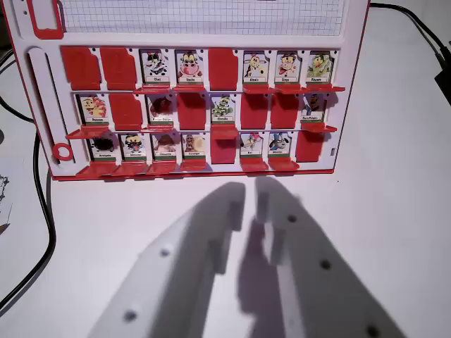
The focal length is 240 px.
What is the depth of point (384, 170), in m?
0.297
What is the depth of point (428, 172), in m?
0.298
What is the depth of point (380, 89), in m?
0.347
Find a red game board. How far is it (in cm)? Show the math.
Position in the image: (197, 105)
Edge pixels: (26, 90), (350, 90)
Span in the image = 350 - 26 = 324 px
Actual span ~ 30.6 cm
Distance from the camera = focal length * actual span / span in the image = 240 * 30.6 / 324 = 22.7 cm
